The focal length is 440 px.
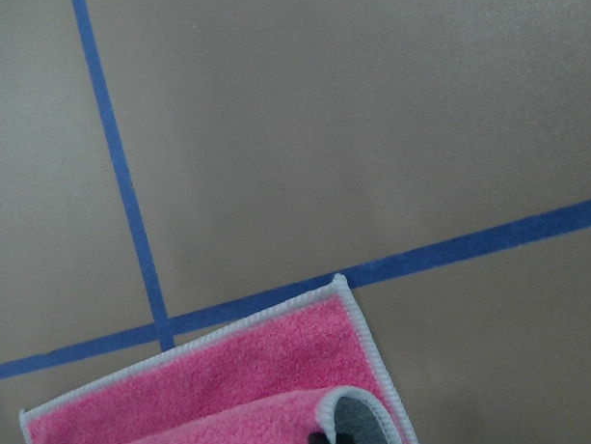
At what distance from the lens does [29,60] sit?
0.294 metres

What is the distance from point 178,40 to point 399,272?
17.4 cm

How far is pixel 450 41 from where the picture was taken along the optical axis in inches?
7.62

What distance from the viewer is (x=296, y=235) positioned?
0.728ft

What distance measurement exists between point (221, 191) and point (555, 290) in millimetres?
162

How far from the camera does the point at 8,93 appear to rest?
0.303 metres

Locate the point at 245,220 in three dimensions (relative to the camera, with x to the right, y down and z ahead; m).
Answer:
(-0.026, -0.001, 0.233)

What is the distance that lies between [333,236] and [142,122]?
133mm

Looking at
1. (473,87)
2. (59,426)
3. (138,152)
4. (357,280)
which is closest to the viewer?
(473,87)

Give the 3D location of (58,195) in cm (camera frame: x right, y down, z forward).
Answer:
(-15.2, -1.7, 28.4)

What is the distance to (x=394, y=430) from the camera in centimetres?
18.7

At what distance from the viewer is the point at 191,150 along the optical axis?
0.245m

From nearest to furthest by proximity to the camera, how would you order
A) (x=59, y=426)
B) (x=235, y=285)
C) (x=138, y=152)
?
(x=235, y=285), (x=138, y=152), (x=59, y=426)

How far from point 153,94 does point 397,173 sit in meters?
0.148

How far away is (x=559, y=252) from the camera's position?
0.178 metres

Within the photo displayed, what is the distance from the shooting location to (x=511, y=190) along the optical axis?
18.5cm

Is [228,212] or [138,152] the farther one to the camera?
[138,152]

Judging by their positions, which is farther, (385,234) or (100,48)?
(100,48)

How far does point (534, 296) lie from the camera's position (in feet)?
0.597

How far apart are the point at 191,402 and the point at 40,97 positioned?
216mm

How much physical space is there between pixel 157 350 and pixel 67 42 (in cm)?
20.1

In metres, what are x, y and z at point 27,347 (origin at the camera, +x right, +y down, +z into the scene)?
(-0.179, 0.084, 0.296)

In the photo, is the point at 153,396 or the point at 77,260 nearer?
the point at 153,396
